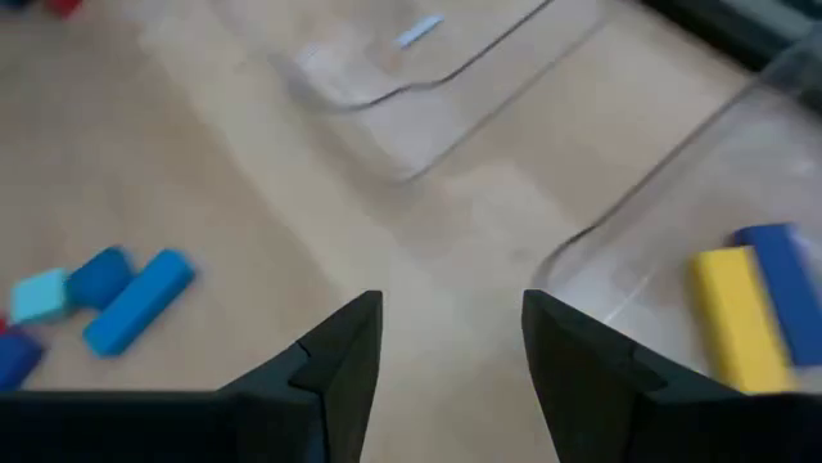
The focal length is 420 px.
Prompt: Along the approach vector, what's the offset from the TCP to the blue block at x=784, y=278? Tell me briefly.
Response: Still 0.101 meters.

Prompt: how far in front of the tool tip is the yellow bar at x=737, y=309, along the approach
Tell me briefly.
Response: About 0.095 meters along the axis.

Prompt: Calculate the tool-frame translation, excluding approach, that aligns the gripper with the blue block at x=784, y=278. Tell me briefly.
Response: Move 0.184 meters right and 0.043 meters down.

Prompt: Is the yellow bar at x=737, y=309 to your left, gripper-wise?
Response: No

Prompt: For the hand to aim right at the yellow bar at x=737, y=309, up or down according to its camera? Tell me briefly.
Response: It's down.

